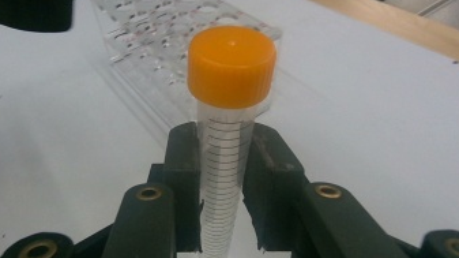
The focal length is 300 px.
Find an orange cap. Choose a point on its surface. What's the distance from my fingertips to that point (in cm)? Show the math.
Where the fingertips would meet: pixel (223, 168), depth ≈ 11.2 cm
Orange cap: pixel (230, 51), depth ≈ 6.5 cm
Ahead = object depth − fingertip depth = 6.5 − 11.2 = -4.7 cm
Right of the fingertips ≈ -0.2 cm
Down from the fingertips ≈ -2.8 cm
Total distance = √(ahead² + right² + down²) = √((-4.7)² + (-0.2)² + (-2.8)²) = 5.5 cm
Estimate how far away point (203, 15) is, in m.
0.224
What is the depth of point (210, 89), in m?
0.066
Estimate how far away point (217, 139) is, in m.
0.077
